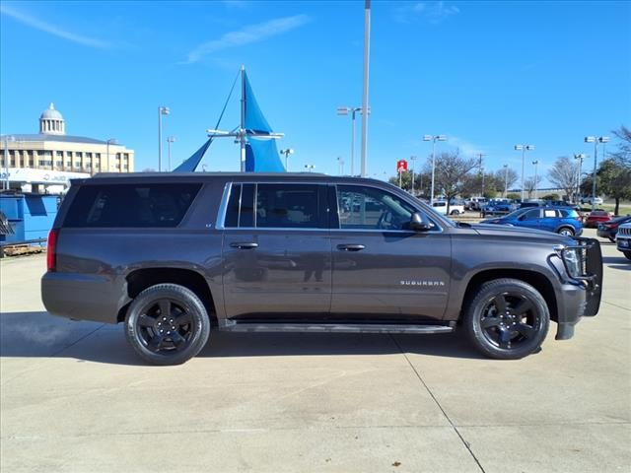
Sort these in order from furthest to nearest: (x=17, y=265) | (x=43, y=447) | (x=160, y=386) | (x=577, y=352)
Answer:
(x=17, y=265)
(x=577, y=352)
(x=160, y=386)
(x=43, y=447)

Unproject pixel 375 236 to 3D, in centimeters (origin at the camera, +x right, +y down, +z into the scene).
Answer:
(59, 0, 482)

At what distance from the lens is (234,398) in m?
4.10

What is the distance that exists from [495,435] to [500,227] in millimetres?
2592

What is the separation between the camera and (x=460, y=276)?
4781 mm

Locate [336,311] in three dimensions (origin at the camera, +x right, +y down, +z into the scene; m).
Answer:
(0.21, 0.76, 4.88)

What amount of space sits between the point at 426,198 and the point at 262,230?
67361 millimetres

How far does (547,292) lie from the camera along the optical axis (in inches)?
198

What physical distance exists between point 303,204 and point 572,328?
3.00m

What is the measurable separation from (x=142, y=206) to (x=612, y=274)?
10.4 meters

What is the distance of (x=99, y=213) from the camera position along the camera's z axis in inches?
196

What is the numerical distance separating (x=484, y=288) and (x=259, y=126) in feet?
72.4

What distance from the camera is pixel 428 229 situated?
479 centimetres

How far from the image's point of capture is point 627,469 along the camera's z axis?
3.02m

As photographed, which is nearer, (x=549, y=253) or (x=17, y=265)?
(x=549, y=253)

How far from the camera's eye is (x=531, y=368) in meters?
4.76

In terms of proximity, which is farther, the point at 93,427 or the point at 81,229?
the point at 81,229

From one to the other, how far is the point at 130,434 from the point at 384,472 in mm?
1847

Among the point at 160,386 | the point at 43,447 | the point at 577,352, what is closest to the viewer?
the point at 43,447

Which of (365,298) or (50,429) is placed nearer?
(50,429)

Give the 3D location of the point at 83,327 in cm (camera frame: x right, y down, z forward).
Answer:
(-305, 120, 640)

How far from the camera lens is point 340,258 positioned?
4.76m

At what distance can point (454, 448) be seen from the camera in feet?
10.8
